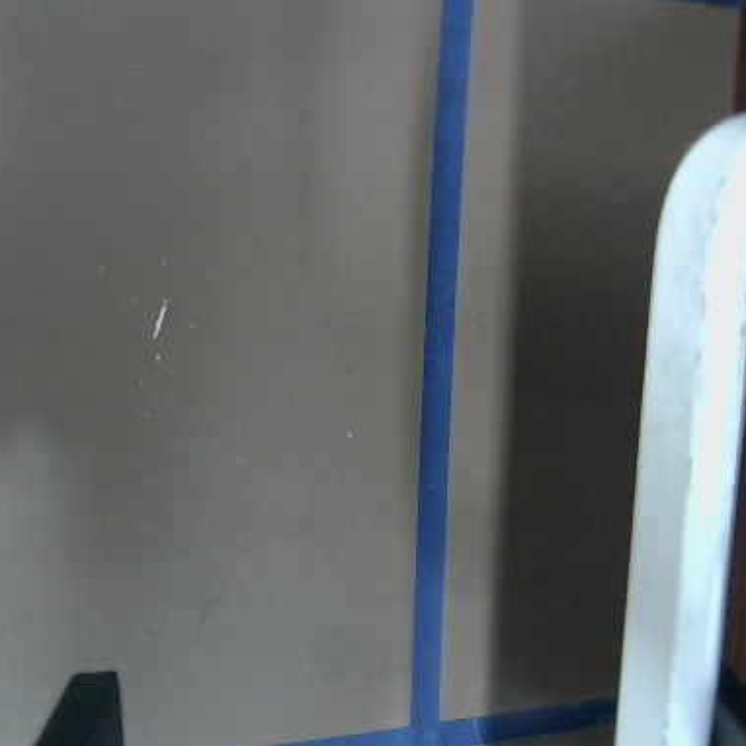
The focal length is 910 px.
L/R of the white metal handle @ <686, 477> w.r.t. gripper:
Right
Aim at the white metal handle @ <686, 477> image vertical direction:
Up
